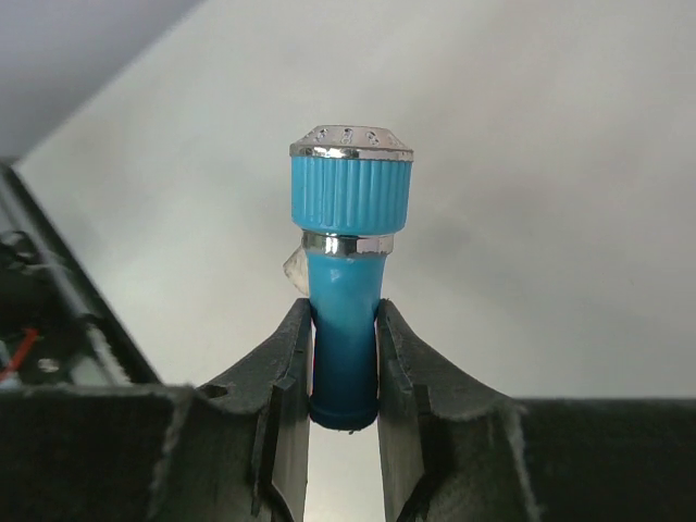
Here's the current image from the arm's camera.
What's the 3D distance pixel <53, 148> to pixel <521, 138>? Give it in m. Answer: 0.582 m
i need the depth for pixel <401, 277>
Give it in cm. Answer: 34.1 cm
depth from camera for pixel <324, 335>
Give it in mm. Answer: 129 mm
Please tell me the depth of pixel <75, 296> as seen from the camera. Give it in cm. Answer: 42.6 cm
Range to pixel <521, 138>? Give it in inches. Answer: 14.4 in
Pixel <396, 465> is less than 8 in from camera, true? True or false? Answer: true
